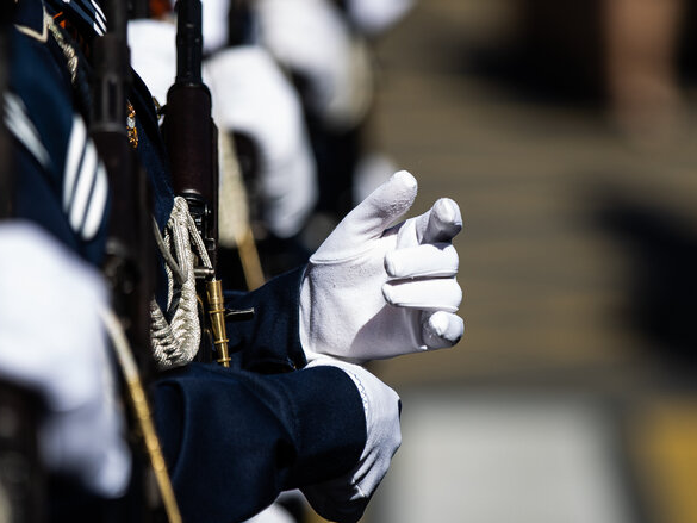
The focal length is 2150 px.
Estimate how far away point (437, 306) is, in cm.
170.9
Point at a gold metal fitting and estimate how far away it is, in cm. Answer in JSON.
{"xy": [218, 321], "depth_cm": 178.7}
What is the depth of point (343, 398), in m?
1.683
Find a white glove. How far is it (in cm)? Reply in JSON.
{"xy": [41, 341], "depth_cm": 133.4}
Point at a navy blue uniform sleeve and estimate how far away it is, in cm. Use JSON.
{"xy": [253, 435], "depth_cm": 160.9}
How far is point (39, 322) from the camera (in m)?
1.335
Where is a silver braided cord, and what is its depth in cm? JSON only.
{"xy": [180, 291], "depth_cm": 171.2}
